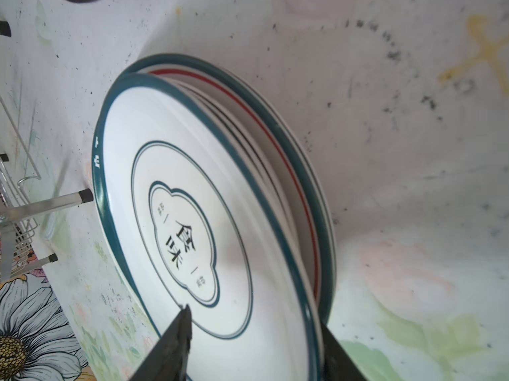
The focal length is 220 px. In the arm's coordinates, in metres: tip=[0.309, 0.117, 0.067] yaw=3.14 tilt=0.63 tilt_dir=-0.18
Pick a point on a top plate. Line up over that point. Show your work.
Top plate: at (196, 155)
Spot straight below the gripper: (257, 303)
Offset right in the image ≈ -0.033 m
Offset up in the image ≈ 0.060 m
Image right, in the arm's axes = (cos(yaw), sin(yaw)) = (cos(3.14), sin(3.14)) = (-1.000, 0.002)
Image up, in the arm's axes = (-sin(yaw), cos(yaw)) = (-0.002, -1.000)
Move = offset right · image right + offset up · image up = -0.033 · (-1.000, 0.002) + 0.060 · (-0.002, -1.000) = (0.033, -0.060) m
Goal = tip + move = (0.309, 0.117) + (0.033, -0.060) = (0.342, 0.057) m
Distance to move = √(0.033² + (-0.060)²) = 0.068 m
Lined up before moving (within 0.02 m)? 0.068 ≥ 0.02, so no
